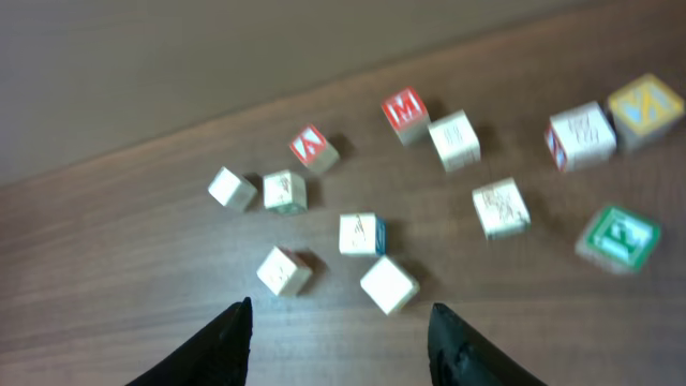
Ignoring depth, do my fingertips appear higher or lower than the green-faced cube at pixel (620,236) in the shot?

The fingertips are lower in the shot.

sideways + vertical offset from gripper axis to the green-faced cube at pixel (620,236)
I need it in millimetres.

Move 172 millimetres to the right and 42 millimetres down.

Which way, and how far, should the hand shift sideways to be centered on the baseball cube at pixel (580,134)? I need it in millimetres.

Maybe 165 millimetres to the right.

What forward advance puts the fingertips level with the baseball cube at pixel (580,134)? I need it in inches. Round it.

It's 6 inches.

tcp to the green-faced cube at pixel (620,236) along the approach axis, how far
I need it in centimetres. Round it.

11 centimetres forward.

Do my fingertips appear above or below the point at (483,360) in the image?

In the image, the fingertips are above the point at (483,360).

